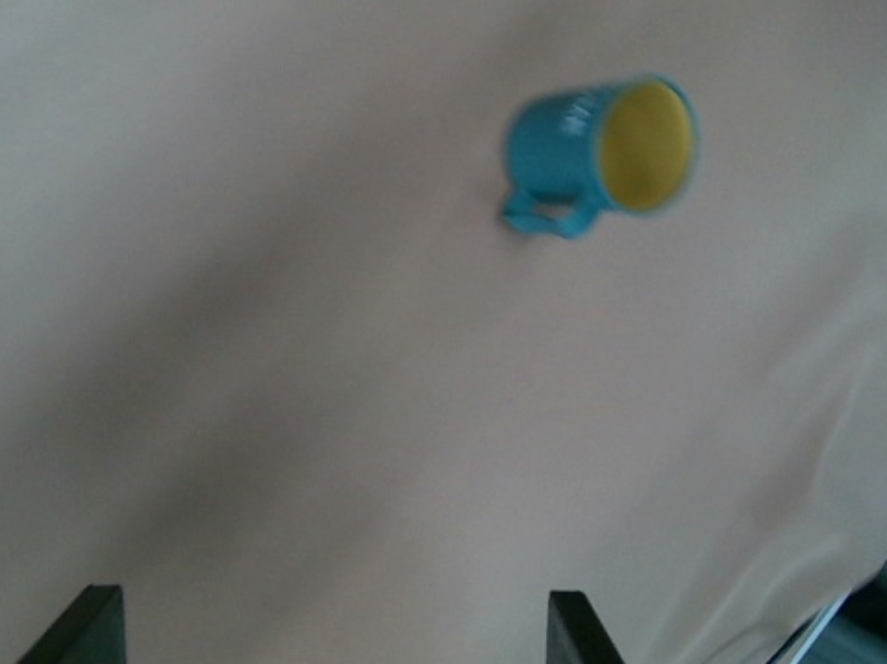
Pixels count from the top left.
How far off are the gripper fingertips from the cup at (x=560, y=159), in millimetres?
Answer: My estimate: 332 mm.
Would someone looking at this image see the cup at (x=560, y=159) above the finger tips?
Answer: Yes.
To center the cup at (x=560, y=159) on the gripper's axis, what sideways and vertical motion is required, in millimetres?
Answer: It's 115 mm to the right and 140 mm up in the gripper's frame.
